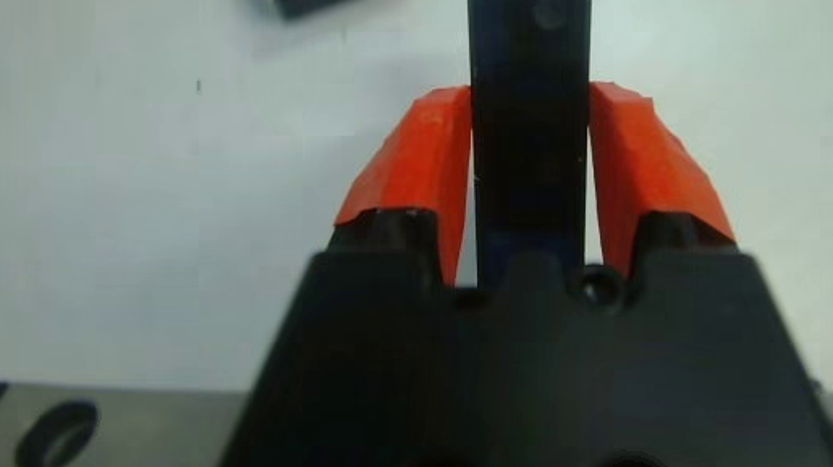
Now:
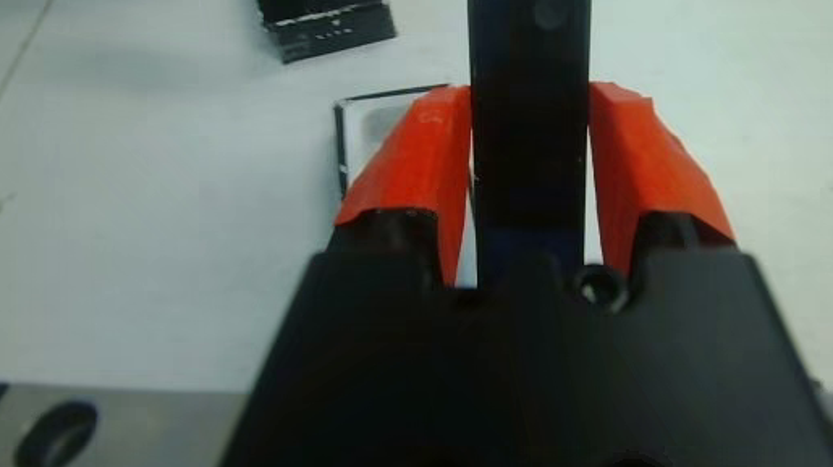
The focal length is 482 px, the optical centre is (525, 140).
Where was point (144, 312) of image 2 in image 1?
[30, 20]
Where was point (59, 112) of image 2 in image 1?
out of view
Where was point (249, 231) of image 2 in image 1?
out of view
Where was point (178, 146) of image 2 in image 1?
out of view
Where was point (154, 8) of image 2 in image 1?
out of view
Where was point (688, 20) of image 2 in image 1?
out of view
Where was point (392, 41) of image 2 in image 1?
out of view
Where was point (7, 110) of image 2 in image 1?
out of view
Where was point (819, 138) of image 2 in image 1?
out of view
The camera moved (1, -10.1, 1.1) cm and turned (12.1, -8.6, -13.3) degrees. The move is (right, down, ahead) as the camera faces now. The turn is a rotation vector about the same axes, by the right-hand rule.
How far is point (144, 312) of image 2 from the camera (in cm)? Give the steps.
In image 1: (30, 20)
Lens distortion: too large to triangulate
Depth ≈ 17.6 cm
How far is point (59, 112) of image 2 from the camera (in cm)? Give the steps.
In image 1: out of view, so can't triangulate
Depth ≈ 21.0 cm
